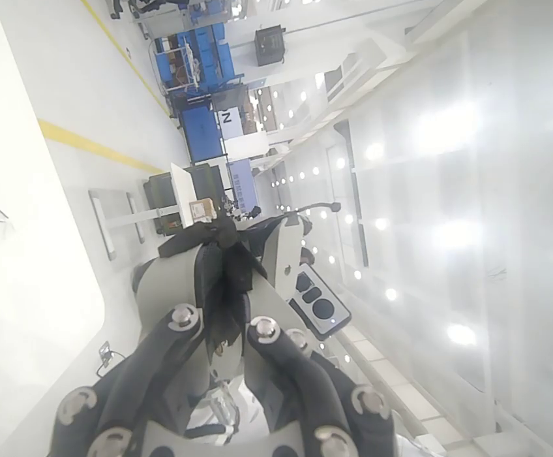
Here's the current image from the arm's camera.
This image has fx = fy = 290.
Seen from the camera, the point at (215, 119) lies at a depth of 6.477m.
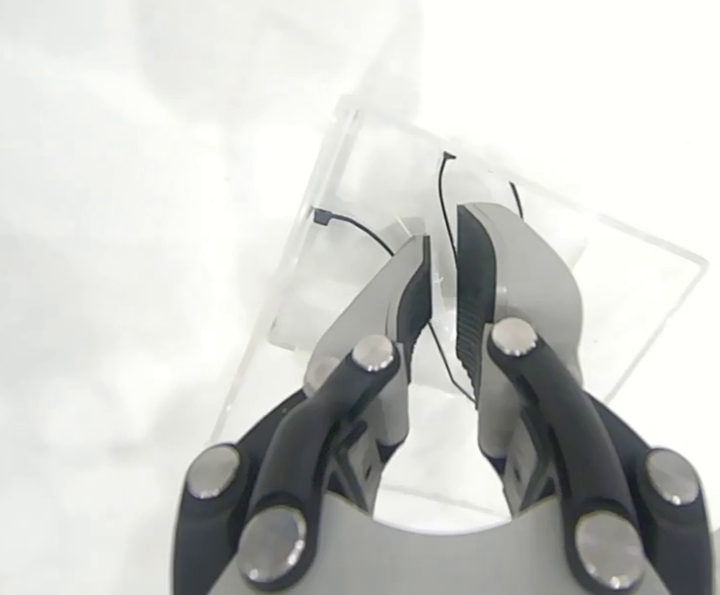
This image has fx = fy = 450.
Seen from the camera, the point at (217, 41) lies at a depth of 0.113m.
